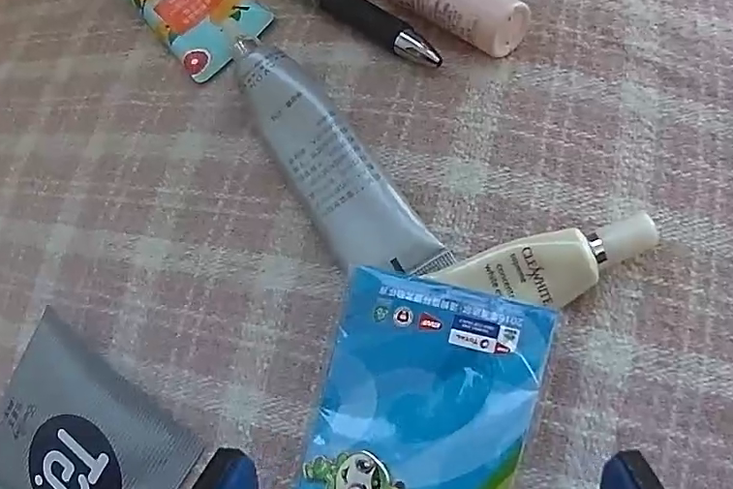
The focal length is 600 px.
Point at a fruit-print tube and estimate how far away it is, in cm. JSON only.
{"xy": [184, 4], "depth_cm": 20.1}
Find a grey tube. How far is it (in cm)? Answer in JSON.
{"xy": [320, 149], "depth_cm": 17.1}
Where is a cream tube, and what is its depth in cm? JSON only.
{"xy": [542, 265], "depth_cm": 15.1}
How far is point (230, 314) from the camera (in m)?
0.172
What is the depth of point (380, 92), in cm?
18.4
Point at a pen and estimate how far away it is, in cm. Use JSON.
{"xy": [349, 4], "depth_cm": 18.5}
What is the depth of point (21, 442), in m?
0.160
